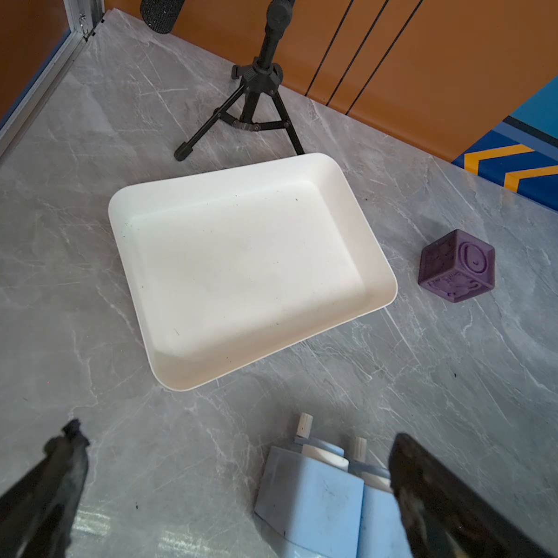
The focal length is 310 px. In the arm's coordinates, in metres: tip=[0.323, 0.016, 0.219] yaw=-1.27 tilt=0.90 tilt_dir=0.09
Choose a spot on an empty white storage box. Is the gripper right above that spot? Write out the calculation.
Empty white storage box: at (240, 261)
Where the gripper would land: (182, 430)
Offset right in the image ~ 0.052 m
Offset up in the image ~ 0.161 m
Image right, in the arm's axes = (cos(yaw), sin(yaw)) = (cos(-1.27), sin(-1.27)) = (0.296, -0.955)
Image up, in the arm's axes = (-sin(yaw), cos(yaw)) = (0.955, 0.296)
Move = offset right * image right + offset up * image up = 0.052 * (0.296, -0.955) + 0.161 * (0.955, 0.296) = (0.169, -0.002) m
New position = tip + move = (0.323, 0.016) + (0.169, -0.002) = (0.492, 0.014) m
Length of the move = sqrt(0.169**2 + (-0.002)**2) = 0.169 m
Lined up (within 0.02 m)? 0.169 >= 0.02, so no
